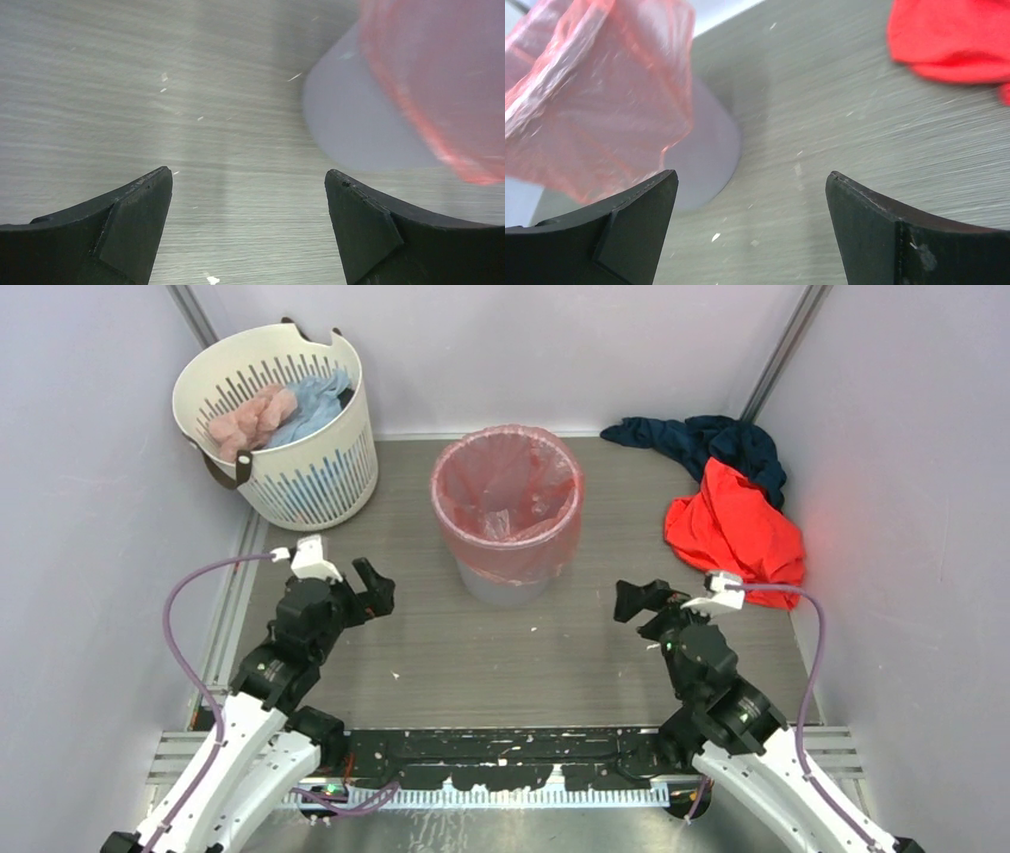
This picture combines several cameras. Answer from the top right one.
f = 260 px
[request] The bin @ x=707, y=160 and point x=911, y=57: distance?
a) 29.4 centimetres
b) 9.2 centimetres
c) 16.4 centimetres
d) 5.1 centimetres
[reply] a)
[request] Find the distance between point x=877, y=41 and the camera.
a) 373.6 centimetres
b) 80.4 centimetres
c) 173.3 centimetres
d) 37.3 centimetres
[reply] d)
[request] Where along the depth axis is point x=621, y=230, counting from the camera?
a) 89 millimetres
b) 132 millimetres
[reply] a)
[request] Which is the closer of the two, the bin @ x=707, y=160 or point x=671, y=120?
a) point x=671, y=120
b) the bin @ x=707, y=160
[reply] a)
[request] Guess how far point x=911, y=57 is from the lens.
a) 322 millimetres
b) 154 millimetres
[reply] a)
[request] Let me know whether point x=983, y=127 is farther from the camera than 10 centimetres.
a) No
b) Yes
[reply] b)
